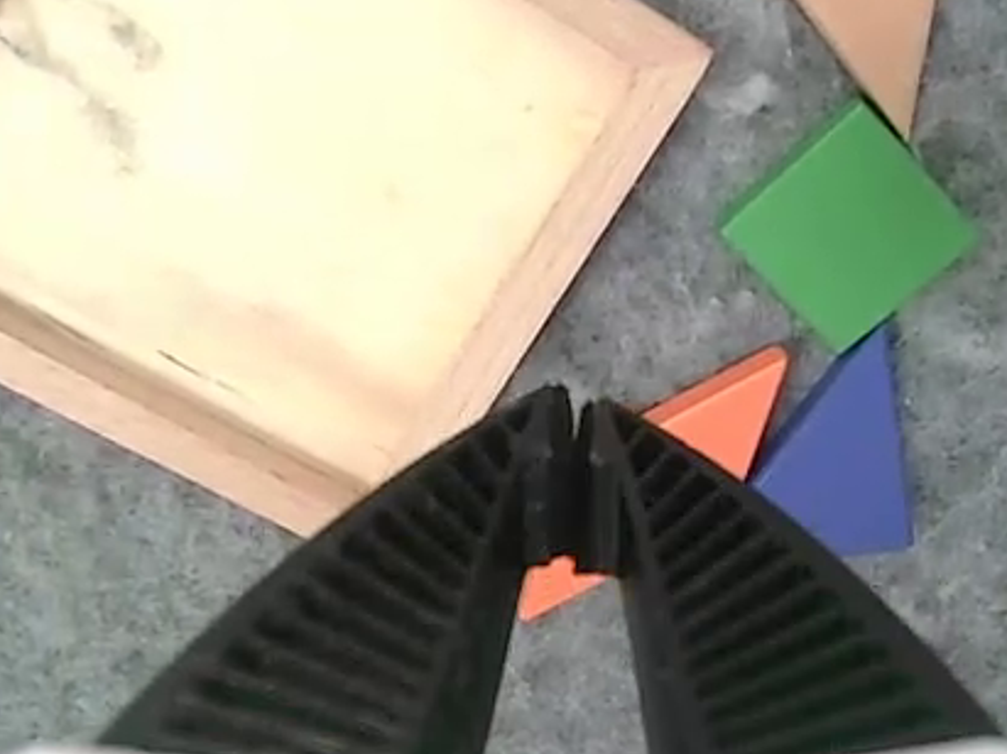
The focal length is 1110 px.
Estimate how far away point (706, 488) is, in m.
0.114
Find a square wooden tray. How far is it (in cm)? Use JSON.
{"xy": [251, 135], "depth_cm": 20.8}
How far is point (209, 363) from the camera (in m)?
0.220
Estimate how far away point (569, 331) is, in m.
0.225
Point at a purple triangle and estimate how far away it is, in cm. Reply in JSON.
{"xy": [834, 471], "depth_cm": 22.8}
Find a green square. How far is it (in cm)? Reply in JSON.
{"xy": [848, 226], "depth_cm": 21.5}
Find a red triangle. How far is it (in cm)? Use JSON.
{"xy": [719, 417], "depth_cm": 22.3}
